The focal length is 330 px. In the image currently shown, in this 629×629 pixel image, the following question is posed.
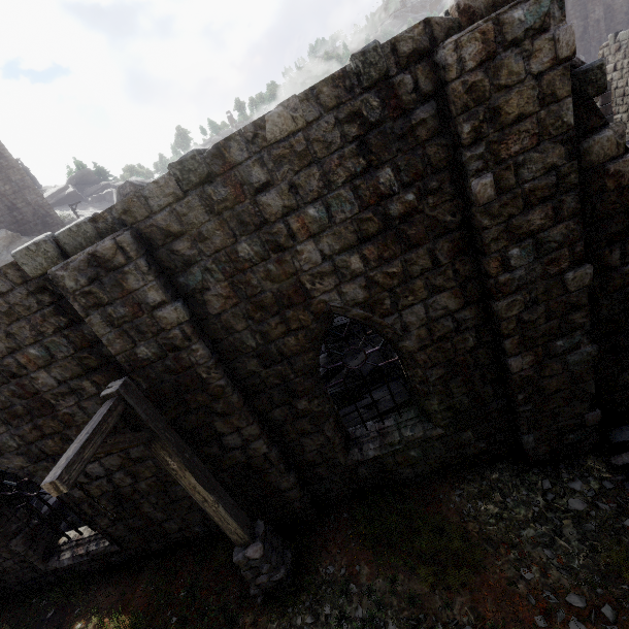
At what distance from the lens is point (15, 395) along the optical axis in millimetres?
5747

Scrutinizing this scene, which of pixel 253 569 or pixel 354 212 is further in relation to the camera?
pixel 253 569

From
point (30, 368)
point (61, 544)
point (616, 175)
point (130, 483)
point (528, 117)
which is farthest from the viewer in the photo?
point (61, 544)

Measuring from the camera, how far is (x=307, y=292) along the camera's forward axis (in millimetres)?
5019

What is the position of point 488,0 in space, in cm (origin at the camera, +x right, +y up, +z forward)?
(189, 341, 353)

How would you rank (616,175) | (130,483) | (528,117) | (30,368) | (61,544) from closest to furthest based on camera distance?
(528,117)
(616,175)
(30,368)
(130,483)
(61,544)

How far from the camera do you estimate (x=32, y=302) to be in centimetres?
494

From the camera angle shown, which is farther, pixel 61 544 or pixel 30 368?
pixel 61 544

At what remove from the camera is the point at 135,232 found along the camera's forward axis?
14.7ft

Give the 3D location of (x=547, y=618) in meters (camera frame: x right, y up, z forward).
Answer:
(3.15, -4.11, 4.53)

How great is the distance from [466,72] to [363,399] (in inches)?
297

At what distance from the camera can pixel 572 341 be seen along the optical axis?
5146 mm

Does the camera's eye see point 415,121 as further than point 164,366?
No

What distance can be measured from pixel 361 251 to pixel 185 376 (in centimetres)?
336

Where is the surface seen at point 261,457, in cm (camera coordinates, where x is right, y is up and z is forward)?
(-97, -260, 607)

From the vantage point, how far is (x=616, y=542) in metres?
4.90

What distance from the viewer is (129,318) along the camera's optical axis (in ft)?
15.6

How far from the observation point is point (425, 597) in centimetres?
520

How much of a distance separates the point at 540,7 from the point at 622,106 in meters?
21.1

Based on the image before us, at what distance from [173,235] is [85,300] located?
5.08 feet

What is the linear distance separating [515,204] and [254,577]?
7.17m

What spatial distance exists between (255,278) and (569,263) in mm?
4454

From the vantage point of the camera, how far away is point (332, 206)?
4.44m
